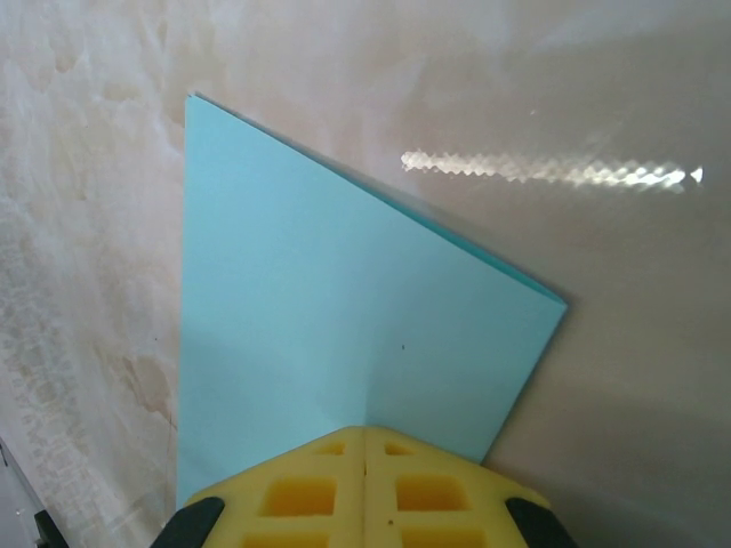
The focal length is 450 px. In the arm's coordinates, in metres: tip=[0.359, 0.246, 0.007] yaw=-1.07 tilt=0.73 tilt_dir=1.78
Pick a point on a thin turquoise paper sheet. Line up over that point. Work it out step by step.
Thin turquoise paper sheet: at (334, 314)
Spot straight below the gripper: (372, 445)
Offset right in the picture ≈ -0.007 m
Offset up in the picture ≈ 0.028 m
Picture right, in the arm's axes = (cos(yaw), sin(yaw)) = (cos(-1.07), sin(-1.07)) = (0.480, -0.877)
Picture up, in the arm's axes = (-sin(yaw), cos(yaw)) = (0.877, 0.480)
Move = offset right × picture right + offset up × picture up = -0.007 × (0.480, -0.877) + 0.028 × (0.877, 0.480) = (0.021, 0.020) m
Goal = tip + move = (0.359, 0.246) + (0.021, 0.020) = (0.380, 0.266) m
Distance to move = √(0.021² + 0.020²) = 0.029 m
Lined up to begin with (within 0.02 m)? 0.029 ≥ 0.02, so no
